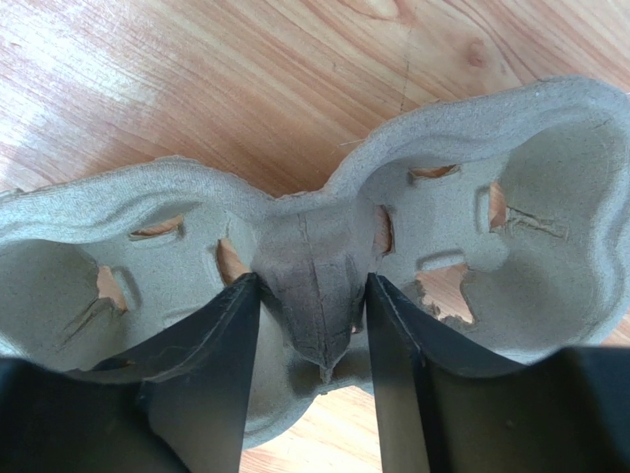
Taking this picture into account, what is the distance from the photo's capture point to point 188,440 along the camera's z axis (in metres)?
0.07

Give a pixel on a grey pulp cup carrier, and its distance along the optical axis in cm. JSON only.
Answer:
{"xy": [548, 188], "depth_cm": 14.9}

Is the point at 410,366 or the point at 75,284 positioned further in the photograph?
the point at 75,284

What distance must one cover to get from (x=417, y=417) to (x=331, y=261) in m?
0.07

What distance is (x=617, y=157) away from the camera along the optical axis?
0.421 ft

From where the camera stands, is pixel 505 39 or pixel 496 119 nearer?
pixel 496 119

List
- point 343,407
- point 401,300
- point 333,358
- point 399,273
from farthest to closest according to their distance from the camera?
point 343,407 > point 399,273 > point 333,358 > point 401,300

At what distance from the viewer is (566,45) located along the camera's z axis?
5.84 inches

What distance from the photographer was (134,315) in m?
0.17

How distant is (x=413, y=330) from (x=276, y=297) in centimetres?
5.1

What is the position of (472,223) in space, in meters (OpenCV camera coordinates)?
(0.061, -0.005, 0.165)

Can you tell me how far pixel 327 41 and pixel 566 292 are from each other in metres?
0.12

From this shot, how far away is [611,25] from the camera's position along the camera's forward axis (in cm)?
14.7

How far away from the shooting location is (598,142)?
0.425ft

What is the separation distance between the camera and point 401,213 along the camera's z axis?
0.525 ft

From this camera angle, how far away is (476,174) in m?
0.16

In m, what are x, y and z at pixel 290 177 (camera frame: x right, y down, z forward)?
(-0.009, -0.022, 0.156)

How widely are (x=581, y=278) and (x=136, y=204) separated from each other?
0.15 meters
